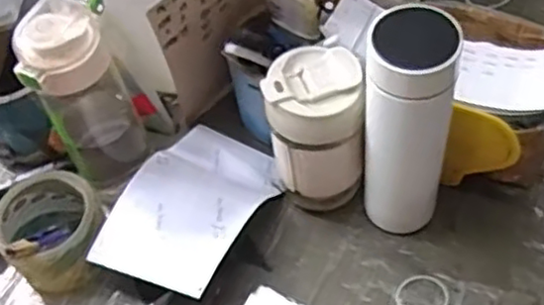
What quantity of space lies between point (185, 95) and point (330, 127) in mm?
190

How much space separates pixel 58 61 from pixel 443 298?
14.58 inches

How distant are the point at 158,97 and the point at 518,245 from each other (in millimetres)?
381

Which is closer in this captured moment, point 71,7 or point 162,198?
point 71,7

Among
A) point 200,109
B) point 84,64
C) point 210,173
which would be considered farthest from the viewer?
point 200,109

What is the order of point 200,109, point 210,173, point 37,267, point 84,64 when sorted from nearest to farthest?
point 84,64 < point 37,267 < point 210,173 < point 200,109

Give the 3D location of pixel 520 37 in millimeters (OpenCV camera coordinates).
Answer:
(237, -110, 640)

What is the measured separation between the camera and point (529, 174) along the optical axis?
2.006 feet

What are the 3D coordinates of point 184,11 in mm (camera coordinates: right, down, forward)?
(-73, -119, 568)

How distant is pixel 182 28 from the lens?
0.582 meters

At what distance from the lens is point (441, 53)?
17.55 inches

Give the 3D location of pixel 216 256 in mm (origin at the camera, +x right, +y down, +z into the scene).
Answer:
(-45, 85, 554)

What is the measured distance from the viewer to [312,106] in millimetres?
528

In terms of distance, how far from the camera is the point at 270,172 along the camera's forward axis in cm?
67.4

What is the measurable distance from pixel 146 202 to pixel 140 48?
15.8cm

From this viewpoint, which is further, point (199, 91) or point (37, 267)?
point (199, 91)

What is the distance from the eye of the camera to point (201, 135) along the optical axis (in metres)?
0.706

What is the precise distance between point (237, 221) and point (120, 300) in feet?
0.446

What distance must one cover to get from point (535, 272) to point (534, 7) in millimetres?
326

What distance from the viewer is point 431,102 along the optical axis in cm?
48.1

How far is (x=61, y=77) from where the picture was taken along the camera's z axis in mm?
525

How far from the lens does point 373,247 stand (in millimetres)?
620

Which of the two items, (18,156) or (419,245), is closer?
(419,245)
